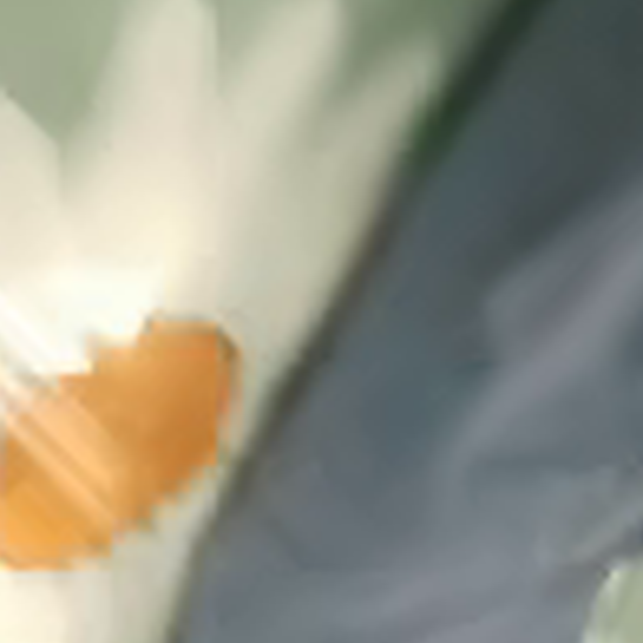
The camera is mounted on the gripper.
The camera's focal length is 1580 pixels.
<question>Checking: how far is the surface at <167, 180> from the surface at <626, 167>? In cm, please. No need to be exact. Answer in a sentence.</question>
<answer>distance from the surface at <167, 180> to the surface at <626, 167> is roughly 7 centimeters</answer>
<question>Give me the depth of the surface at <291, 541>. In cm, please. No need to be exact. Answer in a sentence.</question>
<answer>From the viewpoint of this photo, the surface at <291, 541> is 22 centimeters away.</answer>
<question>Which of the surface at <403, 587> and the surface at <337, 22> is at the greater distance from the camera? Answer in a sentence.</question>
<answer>As for the surface at <403, 587> and the surface at <337, 22>, the farther away is the surface at <403, 587>.</answer>
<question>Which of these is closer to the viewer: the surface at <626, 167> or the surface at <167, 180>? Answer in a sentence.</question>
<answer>In the depth comparison of the surface at <626, 167> and the surface at <167, 180>, the closer one is the surface at <167, 180>.</answer>
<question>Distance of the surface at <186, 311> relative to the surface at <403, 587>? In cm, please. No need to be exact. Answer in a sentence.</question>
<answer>The actual distance between the surface at <403, 587> and the surface at <186, 311> is close to 8 centimeters.</answer>
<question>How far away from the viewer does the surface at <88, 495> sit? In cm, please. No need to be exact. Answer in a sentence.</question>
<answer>The z-distance from the camera to the surface at <88, 495> is 19 centimeters.</answer>
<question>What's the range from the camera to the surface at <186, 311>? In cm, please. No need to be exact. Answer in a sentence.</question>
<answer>The distance from the camera to the surface at <186, 311> is 18 centimeters.</answer>
